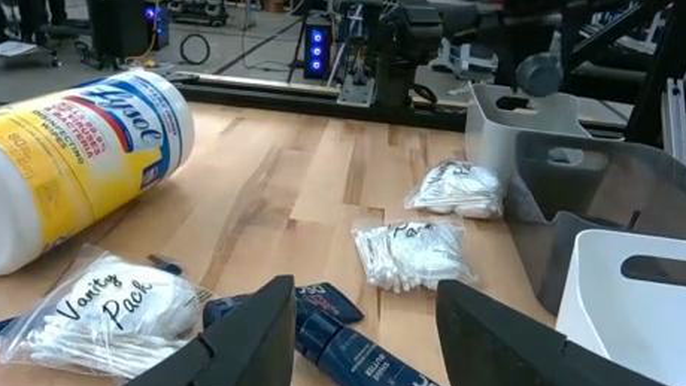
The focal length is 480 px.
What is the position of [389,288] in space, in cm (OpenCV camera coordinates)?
(3.5, 7.3, 36.6)

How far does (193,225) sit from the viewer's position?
41.5 centimetres

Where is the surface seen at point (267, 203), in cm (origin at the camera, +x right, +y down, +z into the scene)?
(-7.2, 1.0, 45.9)

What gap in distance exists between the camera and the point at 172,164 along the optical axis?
434 millimetres

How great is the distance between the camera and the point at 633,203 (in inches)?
18.65

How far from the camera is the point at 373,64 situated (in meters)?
0.70

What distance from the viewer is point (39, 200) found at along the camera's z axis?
1.006ft

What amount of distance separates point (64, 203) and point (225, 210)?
0.476 feet

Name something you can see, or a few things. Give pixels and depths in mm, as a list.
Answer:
- packets [409, 255]: 373 mm

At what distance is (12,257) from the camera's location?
31.1 cm

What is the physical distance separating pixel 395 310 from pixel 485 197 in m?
0.18

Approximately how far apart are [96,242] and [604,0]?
55.9 cm

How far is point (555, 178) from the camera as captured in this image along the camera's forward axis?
1.592 feet

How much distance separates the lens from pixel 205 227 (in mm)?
418

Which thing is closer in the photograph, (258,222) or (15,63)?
(258,222)

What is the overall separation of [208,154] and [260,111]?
0.528ft

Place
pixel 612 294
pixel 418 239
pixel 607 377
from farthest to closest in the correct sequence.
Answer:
pixel 418 239
pixel 612 294
pixel 607 377

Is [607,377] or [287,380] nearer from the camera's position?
[607,377]
